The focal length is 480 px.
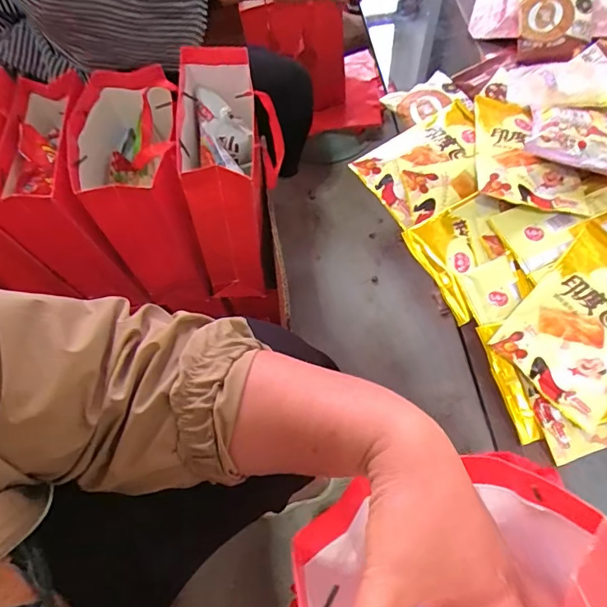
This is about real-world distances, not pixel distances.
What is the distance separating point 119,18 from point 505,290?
0.50 meters

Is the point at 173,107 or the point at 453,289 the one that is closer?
the point at 453,289

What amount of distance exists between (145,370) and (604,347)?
0.36 m

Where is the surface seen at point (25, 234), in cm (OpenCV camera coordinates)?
(-30.9, -7.6, 52.8)

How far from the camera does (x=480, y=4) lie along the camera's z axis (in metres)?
0.62

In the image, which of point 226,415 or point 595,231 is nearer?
point 226,415

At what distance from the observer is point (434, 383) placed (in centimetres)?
91.0

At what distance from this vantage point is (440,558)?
0.758 feet

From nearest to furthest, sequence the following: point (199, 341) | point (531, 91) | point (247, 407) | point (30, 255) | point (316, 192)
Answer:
point (247, 407) < point (199, 341) < point (531, 91) < point (30, 255) < point (316, 192)

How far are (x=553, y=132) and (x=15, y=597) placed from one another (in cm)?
53.1

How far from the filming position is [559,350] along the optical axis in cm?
39.7

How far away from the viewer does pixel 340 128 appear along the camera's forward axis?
3.505 ft

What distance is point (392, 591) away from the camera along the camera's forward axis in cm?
22.6

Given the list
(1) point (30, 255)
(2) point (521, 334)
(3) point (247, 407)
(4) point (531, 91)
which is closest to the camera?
(3) point (247, 407)

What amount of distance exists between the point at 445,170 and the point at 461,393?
529mm

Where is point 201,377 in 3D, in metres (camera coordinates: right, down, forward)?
(-0.065, 0.046, 0.299)

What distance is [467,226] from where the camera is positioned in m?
0.47

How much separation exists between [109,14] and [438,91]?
37.4 centimetres

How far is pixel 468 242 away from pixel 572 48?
28.8cm

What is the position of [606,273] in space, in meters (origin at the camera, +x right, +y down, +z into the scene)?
(0.260, -0.026, 0.407)

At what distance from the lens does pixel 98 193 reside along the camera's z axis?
0.49m

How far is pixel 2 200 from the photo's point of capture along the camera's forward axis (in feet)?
1.59
